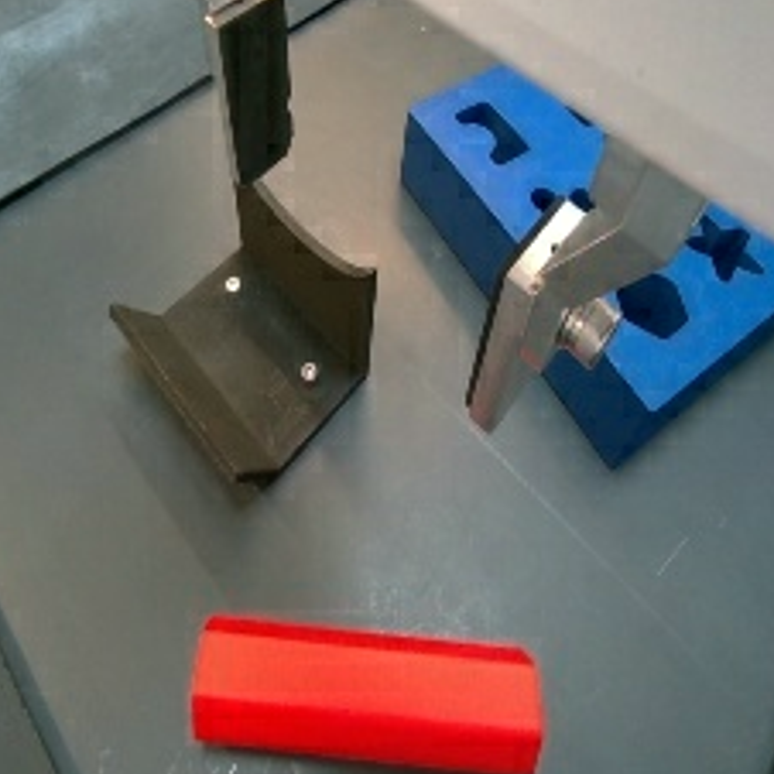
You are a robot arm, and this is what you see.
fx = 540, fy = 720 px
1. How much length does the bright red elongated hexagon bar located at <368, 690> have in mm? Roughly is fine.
152 mm
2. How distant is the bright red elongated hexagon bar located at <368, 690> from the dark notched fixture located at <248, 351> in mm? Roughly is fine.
175 mm
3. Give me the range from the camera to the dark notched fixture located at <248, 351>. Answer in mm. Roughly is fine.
344 mm
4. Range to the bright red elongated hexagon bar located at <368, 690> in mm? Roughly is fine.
229 mm
